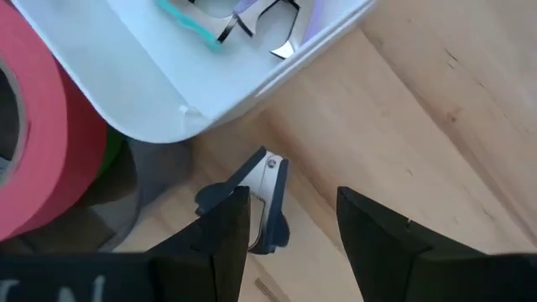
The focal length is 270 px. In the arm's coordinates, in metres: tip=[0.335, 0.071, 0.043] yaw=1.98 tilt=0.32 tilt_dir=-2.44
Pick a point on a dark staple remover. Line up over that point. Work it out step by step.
Dark staple remover: pixel (263, 199)
Going straight down, the gripper lands at: (296, 181)
Offset right in the picture: about -0.017 m
Offset up in the picture: about -0.008 m
Picture right, in the arm's axes = (cos(yaw), sin(yaw)) = (cos(1.98), sin(1.98)) = (-0.398, 0.917)
Picture up, in the arm's axes = (-sin(yaw), cos(yaw)) = (-0.917, -0.398)
Move = offset right * picture right + offset up * picture up = -0.017 * (-0.398, 0.917) + (-0.008) * (-0.917, -0.398) = (0.014, -0.012) m
Goal = tip + move = (0.335, 0.071) + (0.014, -0.012) = (0.349, 0.059) m
Length of the move = sqrt(0.014^2 + (-0.012)^2) = 0.018 m
Already lined up (within 0.02 m)? 0.018 < 0.02, so yes
